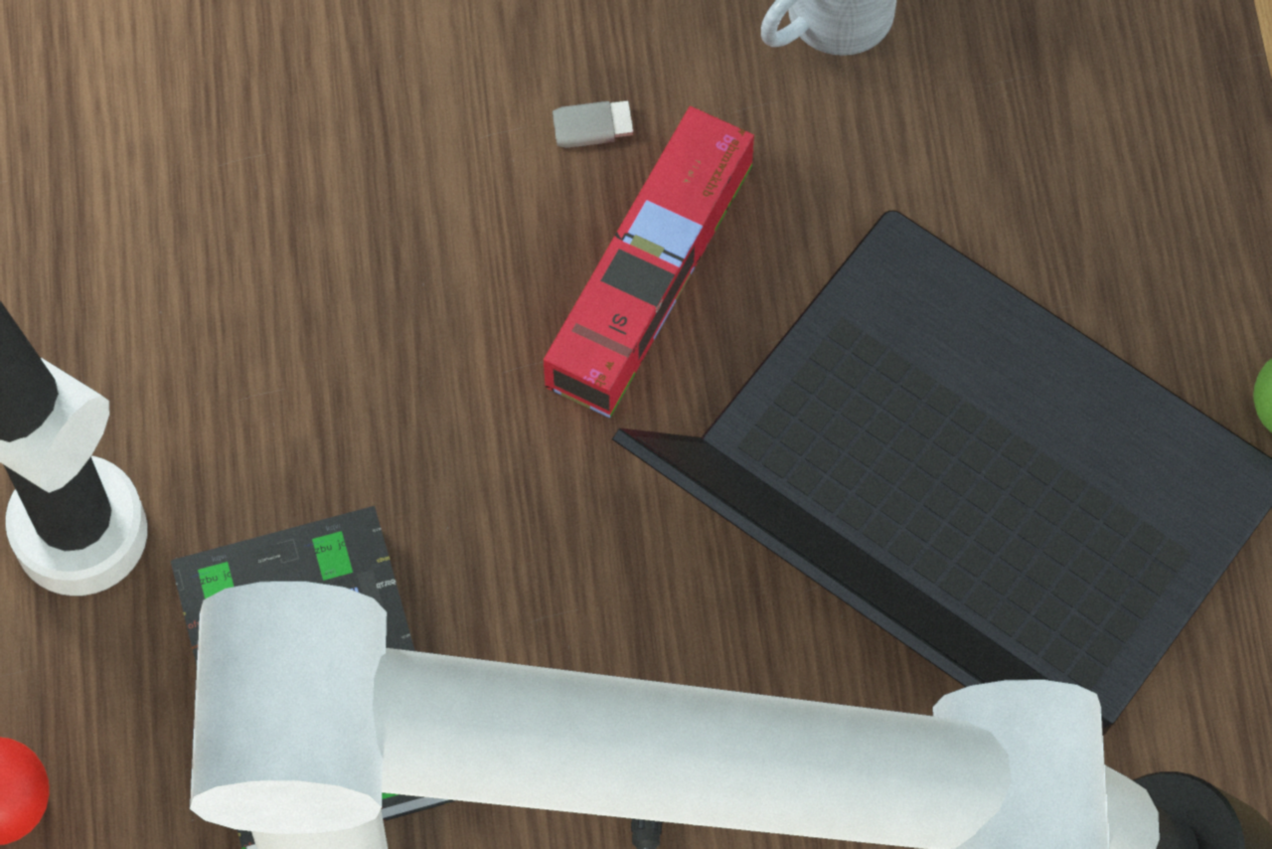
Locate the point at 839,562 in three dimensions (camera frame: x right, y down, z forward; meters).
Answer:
(0.117, 0.079, 1.808)

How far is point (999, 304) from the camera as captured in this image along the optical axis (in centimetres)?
199.2

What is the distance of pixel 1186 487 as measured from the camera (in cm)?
194.3

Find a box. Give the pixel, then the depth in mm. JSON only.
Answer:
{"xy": [648, 261], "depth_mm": 1968}

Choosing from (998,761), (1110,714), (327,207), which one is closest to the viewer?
(998,761)

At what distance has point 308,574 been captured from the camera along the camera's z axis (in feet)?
6.250

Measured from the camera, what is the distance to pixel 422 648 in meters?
1.915

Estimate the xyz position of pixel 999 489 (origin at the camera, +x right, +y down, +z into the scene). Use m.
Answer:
(0.224, 0.040, 1.942)

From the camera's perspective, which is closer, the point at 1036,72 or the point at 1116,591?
the point at 1116,591

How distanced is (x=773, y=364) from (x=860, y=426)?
0.068 m

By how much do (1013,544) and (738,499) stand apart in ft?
0.716

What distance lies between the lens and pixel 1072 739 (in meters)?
1.280

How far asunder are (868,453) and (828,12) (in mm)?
295

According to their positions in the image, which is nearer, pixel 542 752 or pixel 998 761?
pixel 542 752

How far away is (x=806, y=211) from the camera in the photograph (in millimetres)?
2031

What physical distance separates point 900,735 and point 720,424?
2.357 ft

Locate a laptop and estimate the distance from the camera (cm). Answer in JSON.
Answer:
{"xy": [976, 474], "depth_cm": 194.6}

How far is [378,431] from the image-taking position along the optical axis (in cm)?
197.1

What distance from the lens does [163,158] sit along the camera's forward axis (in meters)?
2.046
